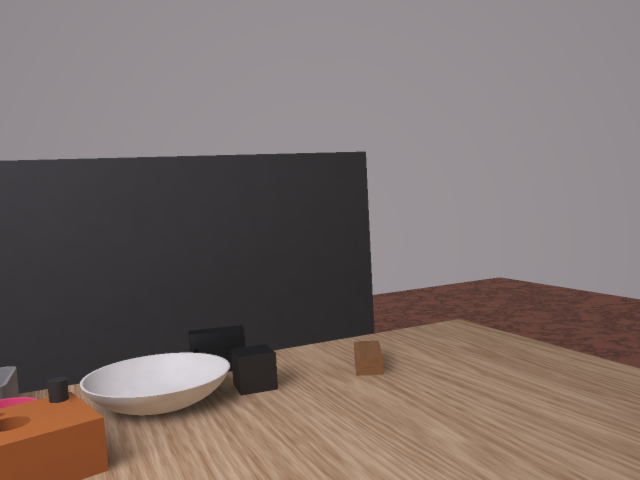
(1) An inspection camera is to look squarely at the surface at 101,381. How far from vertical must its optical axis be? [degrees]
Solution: 52
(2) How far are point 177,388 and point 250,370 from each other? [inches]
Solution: 4.4
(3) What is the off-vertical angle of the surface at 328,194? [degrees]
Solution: 0
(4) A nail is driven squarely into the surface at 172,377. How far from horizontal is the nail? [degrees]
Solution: 57
